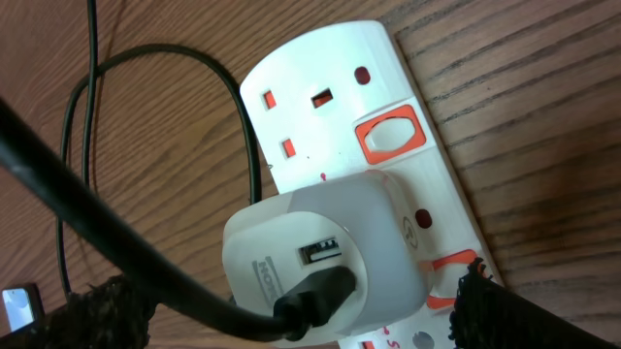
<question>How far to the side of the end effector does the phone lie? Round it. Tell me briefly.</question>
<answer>Probably 30 cm left.</answer>
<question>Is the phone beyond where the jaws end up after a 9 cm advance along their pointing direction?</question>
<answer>yes</answer>
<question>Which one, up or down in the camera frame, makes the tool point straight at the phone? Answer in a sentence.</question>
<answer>It has to go down to point at the phone.</answer>
